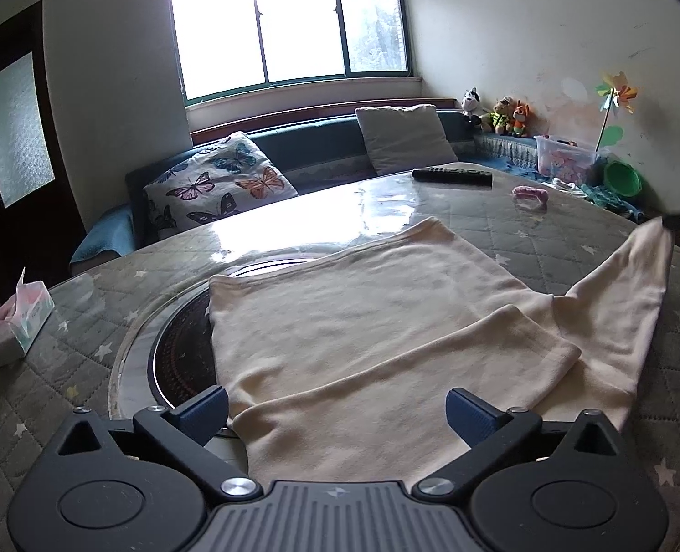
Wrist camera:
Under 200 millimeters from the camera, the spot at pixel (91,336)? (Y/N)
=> N
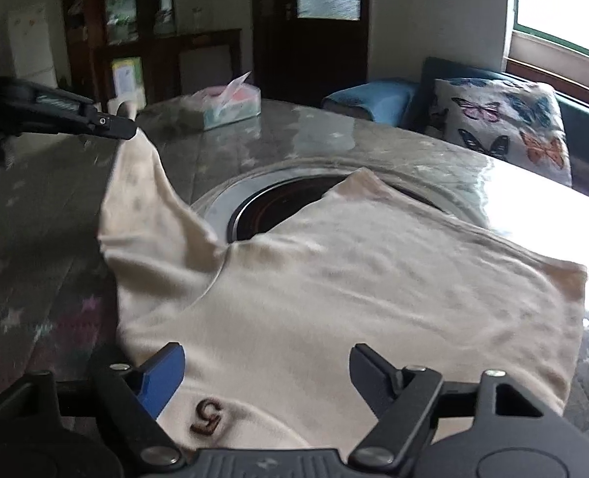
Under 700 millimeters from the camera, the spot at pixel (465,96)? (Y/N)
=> N
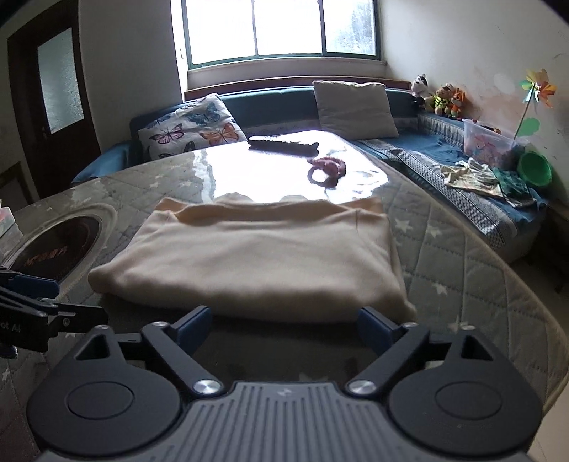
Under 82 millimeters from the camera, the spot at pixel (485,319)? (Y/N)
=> N
